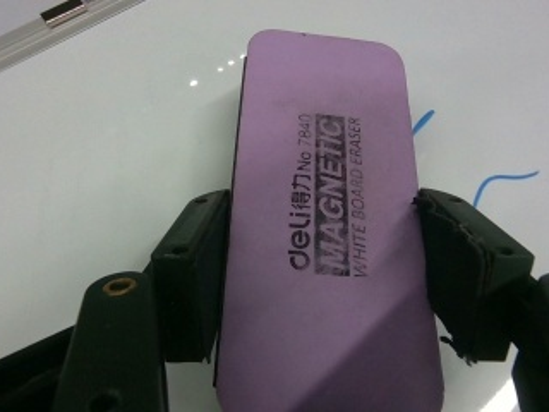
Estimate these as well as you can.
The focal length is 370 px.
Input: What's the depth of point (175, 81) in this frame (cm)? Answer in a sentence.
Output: From where the picture was taken, point (175, 81) is about 15.5 cm away.
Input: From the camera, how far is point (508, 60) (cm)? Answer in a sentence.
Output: The camera sees point (508, 60) at a depth of 15.3 cm.
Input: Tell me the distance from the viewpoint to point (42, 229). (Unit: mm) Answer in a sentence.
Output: From where the picture was taken, point (42, 229) is about 131 mm away.
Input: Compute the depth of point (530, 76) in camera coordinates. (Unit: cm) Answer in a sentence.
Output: The camera sees point (530, 76) at a depth of 15.0 cm.
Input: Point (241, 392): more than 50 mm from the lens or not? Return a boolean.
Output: true
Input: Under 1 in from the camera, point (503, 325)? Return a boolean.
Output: false
